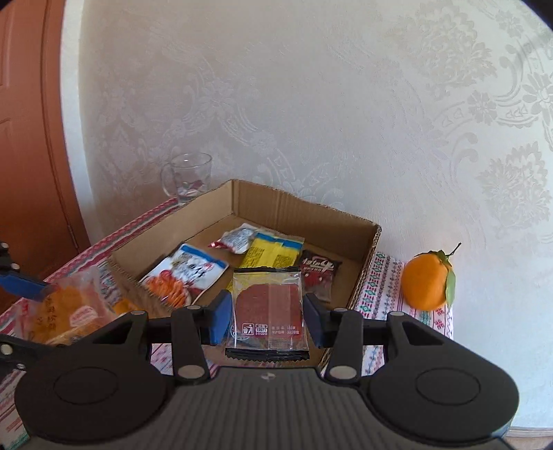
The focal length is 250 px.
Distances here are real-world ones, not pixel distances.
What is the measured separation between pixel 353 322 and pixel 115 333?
0.274 feet

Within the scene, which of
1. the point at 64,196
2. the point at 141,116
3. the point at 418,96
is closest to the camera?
the point at 418,96

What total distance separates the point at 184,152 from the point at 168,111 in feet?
0.331

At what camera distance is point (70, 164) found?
2.252ft

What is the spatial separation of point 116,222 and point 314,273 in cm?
79.6

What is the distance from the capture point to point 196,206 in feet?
1.202

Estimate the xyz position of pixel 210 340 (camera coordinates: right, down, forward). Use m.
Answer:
(-0.023, 0.041, 0.094)

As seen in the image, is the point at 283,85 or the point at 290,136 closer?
the point at 283,85

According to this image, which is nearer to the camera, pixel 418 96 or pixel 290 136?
pixel 418 96

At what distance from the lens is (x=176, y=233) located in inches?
13.67

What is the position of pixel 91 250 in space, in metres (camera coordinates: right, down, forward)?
(-0.297, 0.021, 0.359)

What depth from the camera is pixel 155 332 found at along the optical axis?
0.085 m

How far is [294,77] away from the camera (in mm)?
336

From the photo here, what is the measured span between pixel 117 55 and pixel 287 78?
0.495m

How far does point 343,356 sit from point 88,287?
17.5 centimetres

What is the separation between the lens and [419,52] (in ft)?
0.758

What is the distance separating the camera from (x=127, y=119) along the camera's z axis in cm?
54.8

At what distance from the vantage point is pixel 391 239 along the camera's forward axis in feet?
1.280

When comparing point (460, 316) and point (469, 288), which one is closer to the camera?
point (469, 288)

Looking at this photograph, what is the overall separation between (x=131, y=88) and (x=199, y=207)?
1.372 ft

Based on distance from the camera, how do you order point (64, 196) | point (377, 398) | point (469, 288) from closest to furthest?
point (377, 398) < point (469, 288) < point (64, 196)

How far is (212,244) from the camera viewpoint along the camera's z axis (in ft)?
1.156

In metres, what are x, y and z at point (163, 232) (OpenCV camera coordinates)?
(-0.139, -0.006, 0.323)
